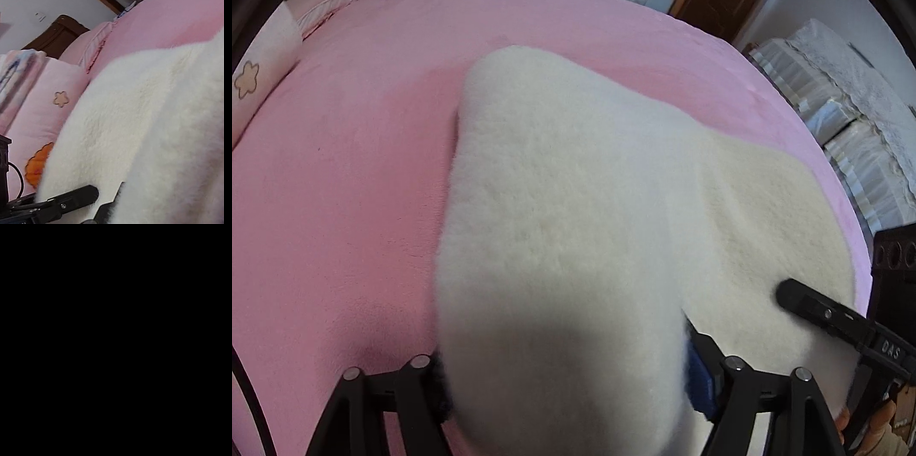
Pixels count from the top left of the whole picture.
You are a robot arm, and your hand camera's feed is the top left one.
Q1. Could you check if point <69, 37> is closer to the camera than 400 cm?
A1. yes

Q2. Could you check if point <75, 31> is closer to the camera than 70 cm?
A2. no

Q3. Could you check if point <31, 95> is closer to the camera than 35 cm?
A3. no

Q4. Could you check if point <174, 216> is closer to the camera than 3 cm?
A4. no

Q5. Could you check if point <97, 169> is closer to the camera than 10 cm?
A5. no

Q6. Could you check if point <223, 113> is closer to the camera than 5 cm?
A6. no

